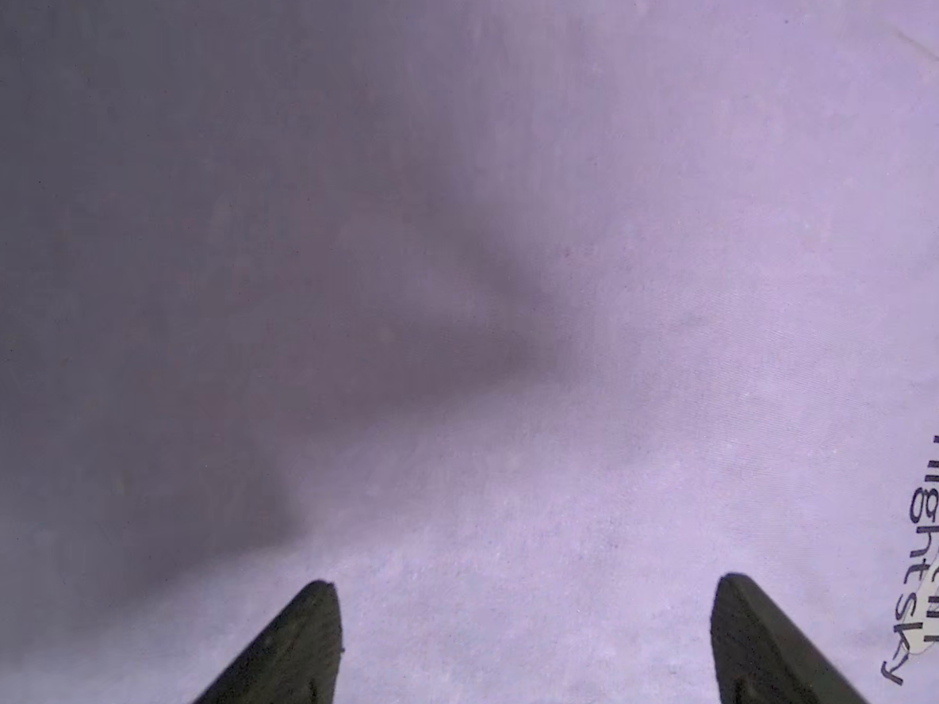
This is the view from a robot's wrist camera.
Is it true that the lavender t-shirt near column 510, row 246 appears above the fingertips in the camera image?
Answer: Yes.
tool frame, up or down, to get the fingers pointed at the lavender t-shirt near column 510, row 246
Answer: In gripper coordinates, pointing straight at the lavender t-shirt near column 510, row 246 requires the gripper to move up.
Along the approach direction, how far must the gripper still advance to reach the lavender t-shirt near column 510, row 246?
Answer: Moving straight along its axis, the tool tip reaches the level of the lavender t-shirt near column 510, row 246 after 5.5 cm.
